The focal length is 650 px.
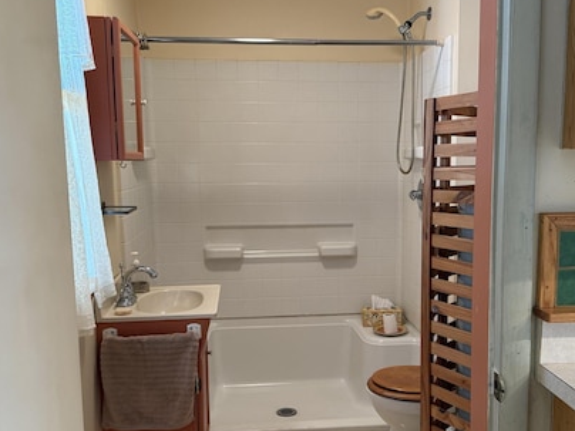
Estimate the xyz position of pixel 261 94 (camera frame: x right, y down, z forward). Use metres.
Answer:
(-0.16, -0.73, 4.02)

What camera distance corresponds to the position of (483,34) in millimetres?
1403

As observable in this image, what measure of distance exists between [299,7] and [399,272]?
1.72 meters

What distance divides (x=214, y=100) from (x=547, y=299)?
3011 mm

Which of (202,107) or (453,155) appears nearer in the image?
(453,155)

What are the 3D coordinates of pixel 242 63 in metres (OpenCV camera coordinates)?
(-0.27, -0.91, 4.00)

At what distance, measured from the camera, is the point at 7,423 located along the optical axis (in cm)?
103

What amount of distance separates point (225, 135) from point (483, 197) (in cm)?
278

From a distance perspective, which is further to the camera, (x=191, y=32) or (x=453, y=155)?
(x=191, y=32)

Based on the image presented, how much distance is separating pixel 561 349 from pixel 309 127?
289 centimetres

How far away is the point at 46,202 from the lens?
1265 millimetres

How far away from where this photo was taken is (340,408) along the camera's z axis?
3.57 metres

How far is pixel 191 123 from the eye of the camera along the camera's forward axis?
402cm

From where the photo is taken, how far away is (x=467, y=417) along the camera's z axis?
67.1 inches

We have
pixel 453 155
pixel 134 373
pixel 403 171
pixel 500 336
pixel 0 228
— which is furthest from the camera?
pixel 403 171

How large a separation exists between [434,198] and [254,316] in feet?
7.88

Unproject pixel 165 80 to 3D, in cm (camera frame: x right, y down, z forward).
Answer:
(-72, -81, 400)

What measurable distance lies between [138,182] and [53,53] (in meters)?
2.28

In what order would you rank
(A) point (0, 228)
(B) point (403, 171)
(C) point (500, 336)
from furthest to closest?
(B) point (403, 171), (C) point (500, 336), (A) point (0, 228)

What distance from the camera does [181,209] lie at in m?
4.06

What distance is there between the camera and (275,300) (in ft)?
13.5

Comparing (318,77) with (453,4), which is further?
(318,77)

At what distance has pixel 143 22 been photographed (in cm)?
395
